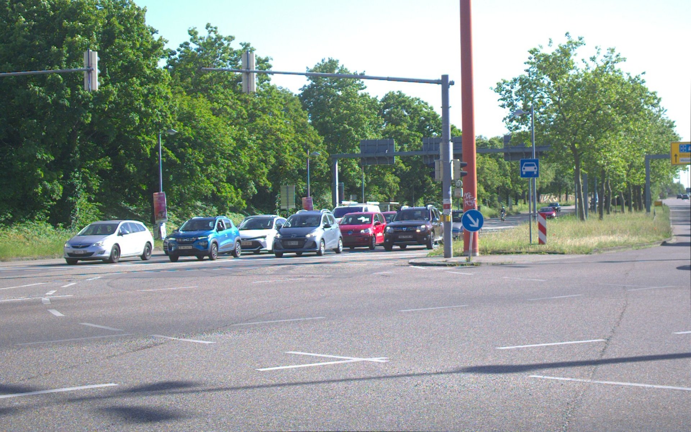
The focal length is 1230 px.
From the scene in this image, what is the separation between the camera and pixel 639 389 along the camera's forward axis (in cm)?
993

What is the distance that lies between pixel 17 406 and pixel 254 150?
6438cm

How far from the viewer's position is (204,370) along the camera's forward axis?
36.7ft

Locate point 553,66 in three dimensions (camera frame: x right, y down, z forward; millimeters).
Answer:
(12292, -8428, 71996)

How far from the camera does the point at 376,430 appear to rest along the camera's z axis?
820cm

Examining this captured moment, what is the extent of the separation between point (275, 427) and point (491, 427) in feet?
4.80

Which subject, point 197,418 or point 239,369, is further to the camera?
point 239,369

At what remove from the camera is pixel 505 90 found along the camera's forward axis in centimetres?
7265

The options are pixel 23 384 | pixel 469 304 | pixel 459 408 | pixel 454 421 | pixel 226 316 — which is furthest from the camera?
pixel 469 304

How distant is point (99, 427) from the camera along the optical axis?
27.8ft

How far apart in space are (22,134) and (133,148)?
5899mm

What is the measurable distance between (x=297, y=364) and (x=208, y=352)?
53.7 inches

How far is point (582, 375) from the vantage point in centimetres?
1080

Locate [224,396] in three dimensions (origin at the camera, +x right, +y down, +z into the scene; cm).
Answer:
(-94, 144, 967)

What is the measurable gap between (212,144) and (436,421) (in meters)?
61.1

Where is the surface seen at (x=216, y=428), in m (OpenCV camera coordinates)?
(-0.86, 1.46, 8.36)

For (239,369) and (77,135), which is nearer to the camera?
(239,369)

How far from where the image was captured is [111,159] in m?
63.0

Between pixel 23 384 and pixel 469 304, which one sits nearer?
pixel 23 384

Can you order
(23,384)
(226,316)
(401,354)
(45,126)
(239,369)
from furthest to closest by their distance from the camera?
(45,126) → (226,316) → (401,354) → (239,369) → (23,384)

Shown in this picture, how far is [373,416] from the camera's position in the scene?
8.71 meters

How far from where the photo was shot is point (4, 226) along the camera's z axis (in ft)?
184

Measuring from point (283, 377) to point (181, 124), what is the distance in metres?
52.6
